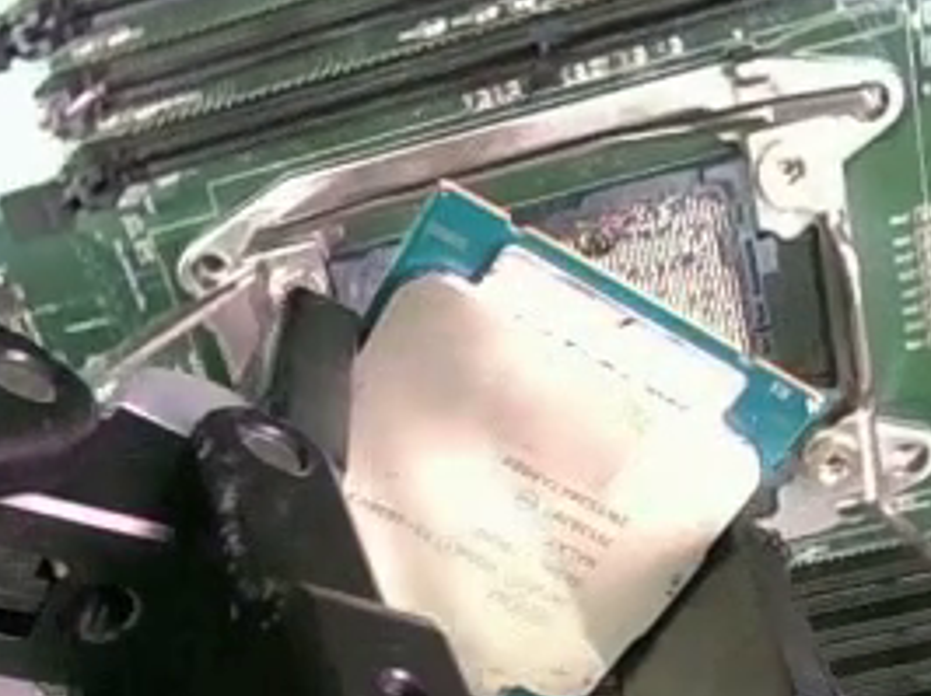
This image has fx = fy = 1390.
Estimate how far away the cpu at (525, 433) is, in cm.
15.1
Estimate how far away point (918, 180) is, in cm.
19.3
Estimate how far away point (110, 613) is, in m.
0.11
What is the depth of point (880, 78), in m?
0.18
